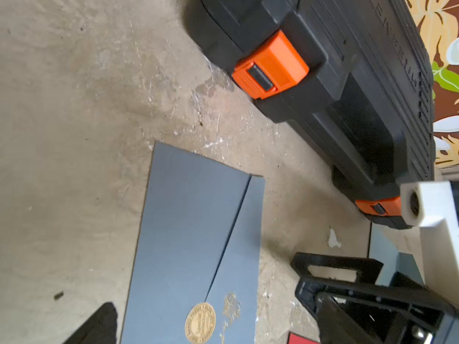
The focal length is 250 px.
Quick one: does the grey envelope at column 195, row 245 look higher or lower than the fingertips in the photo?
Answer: In the photo, the grey envelope at column 195, row 245 appears higher than the fingertips.
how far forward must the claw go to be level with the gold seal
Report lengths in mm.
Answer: Something like 50mm.
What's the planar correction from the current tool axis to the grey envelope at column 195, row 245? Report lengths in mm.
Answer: Go 18mm left and 36mm down.
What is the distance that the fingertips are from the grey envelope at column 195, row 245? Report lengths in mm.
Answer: It's 87mm.
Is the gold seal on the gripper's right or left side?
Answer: Confirmed: left.
